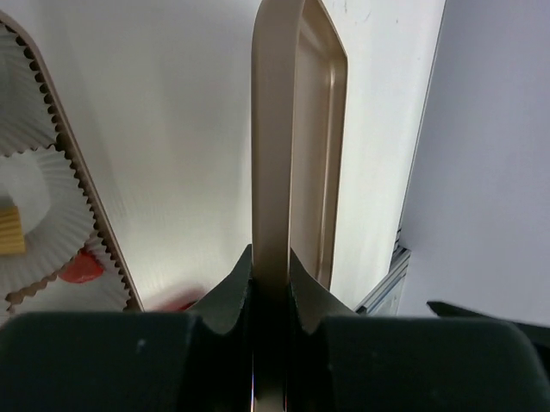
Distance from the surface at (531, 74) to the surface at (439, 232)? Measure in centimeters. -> 34.2
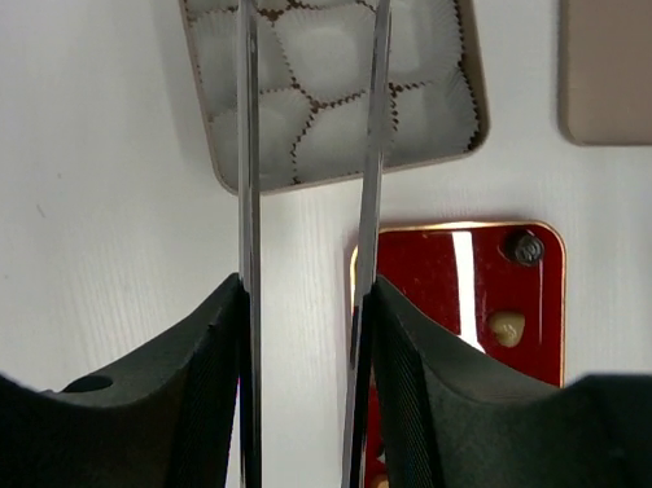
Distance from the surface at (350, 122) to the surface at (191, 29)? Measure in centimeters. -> 12.3
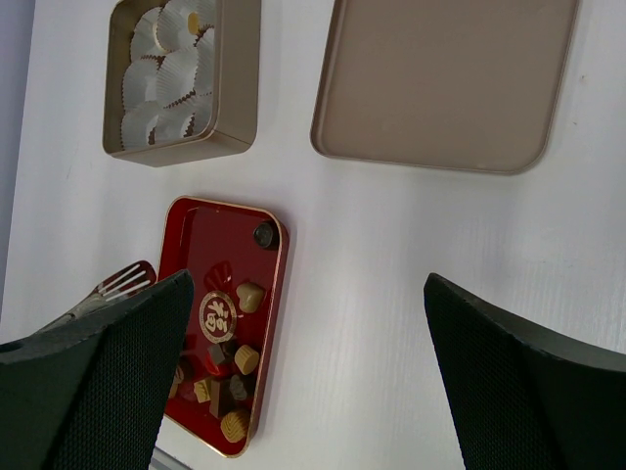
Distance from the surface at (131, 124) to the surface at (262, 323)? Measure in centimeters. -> 28.9
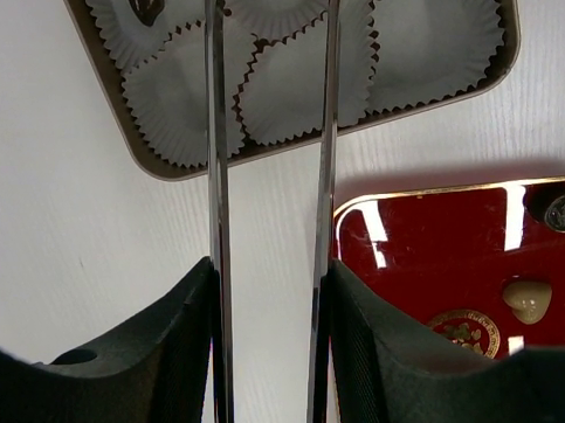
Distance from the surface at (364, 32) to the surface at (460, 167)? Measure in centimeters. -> 10.3
